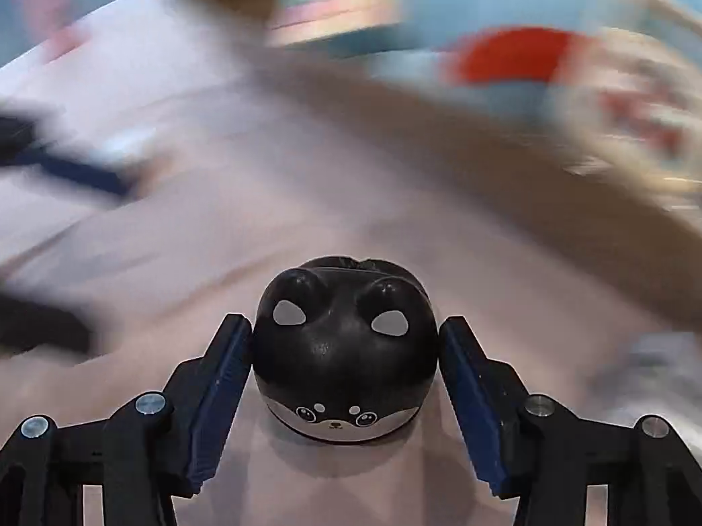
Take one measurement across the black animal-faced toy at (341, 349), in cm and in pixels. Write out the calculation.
True size ≈ 5.3 cm
Edges: (250, 341), (438, 359)
Apparent size = √((438 − 250)² + (359 − 341)²) = 189 px
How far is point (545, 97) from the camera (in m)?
0.13
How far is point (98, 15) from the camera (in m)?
0.61
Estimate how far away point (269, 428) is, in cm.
13.7
